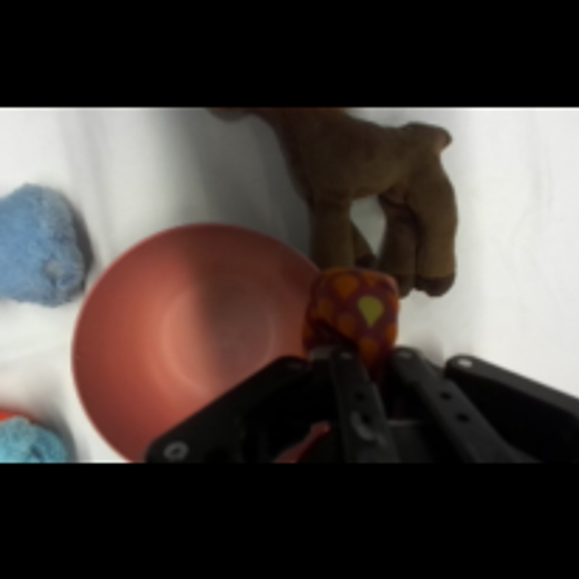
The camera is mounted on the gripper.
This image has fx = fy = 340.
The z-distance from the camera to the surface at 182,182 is 25.9 centimeters.
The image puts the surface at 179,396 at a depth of 27.3 centimeters.
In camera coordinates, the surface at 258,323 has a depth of 27.7 centimeters.
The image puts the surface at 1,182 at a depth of 24.9 centimeters.
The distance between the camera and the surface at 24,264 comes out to 21.3 centimeters.
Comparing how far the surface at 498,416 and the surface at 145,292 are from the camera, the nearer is the surface at 498,416.
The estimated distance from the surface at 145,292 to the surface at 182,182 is 8.7 centimeters.
